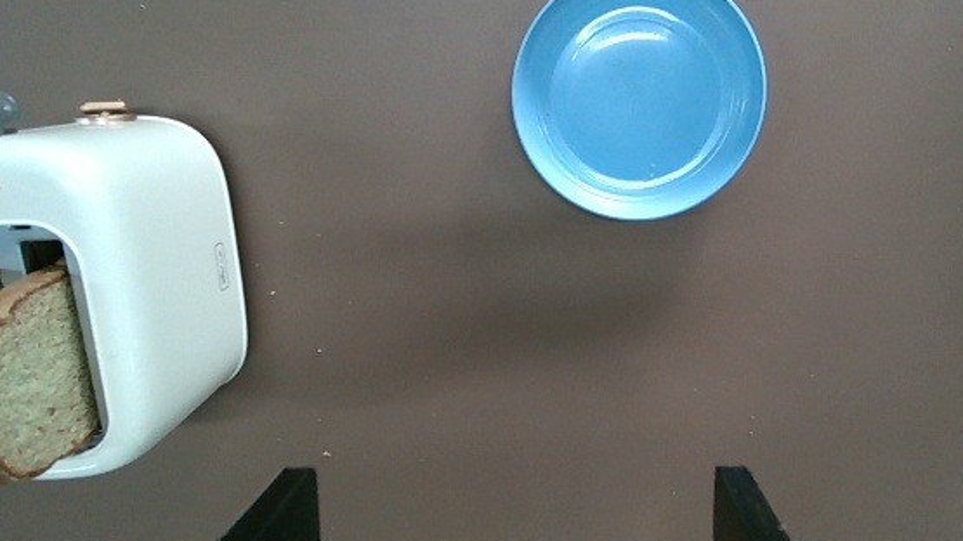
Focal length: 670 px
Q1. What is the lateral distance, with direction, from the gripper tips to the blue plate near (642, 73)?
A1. Right 7.5 centimeters.

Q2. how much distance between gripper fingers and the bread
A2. 37.8 centimeters.

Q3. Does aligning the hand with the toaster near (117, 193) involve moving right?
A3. No.

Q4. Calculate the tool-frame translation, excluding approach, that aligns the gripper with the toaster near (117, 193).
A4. Left 26.5 centimeters and up 6.1 centimeters.

